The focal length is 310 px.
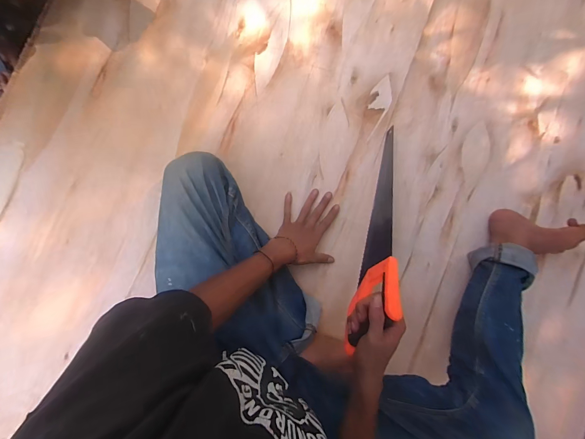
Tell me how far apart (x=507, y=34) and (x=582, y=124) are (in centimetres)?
29.1

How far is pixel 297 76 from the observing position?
0.66m

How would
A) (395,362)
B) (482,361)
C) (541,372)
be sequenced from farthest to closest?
(541,372), (395,362), (482,361)

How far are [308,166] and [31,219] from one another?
538mm

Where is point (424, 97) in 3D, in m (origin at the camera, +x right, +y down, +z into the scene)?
(0.306, -0.283, 0.711)

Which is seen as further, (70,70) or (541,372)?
(541,372)

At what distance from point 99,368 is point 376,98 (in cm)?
68.2

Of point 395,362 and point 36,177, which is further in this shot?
point 395,362

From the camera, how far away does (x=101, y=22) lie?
0.59 meters

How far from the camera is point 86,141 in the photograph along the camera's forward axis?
58.5cm

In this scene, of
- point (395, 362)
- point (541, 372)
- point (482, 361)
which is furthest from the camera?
point (541, 372)

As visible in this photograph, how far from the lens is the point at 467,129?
2.371 ft

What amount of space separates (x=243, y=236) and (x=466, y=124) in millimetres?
584

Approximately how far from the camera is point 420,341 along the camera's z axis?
0.66 meters

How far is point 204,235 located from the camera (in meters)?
0.51

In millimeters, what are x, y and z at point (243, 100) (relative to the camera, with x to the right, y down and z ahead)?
(-102, -248, 639)

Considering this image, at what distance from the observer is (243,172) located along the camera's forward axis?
63.3 centimetres

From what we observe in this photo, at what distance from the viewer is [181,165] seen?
512mm

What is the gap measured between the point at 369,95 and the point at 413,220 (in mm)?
294

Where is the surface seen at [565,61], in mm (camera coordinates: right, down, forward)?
(685, -397, 768)

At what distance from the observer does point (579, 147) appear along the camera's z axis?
757mm

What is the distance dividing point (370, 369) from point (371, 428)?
0.272ft

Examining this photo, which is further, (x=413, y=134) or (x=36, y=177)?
(x=413, y=134)
